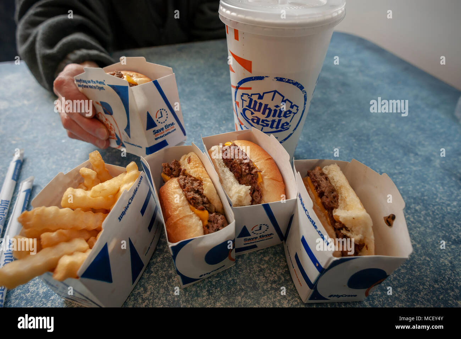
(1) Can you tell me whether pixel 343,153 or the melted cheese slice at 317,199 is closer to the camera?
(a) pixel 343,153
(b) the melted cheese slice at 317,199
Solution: (b)
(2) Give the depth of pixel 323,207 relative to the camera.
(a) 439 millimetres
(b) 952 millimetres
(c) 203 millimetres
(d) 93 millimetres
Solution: (c)
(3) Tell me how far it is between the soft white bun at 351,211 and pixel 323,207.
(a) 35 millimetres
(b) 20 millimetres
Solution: (b)
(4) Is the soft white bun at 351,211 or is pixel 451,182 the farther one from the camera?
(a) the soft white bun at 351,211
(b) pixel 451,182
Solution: (b)
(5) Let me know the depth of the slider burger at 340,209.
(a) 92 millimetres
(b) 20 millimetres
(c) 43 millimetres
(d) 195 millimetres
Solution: (d)
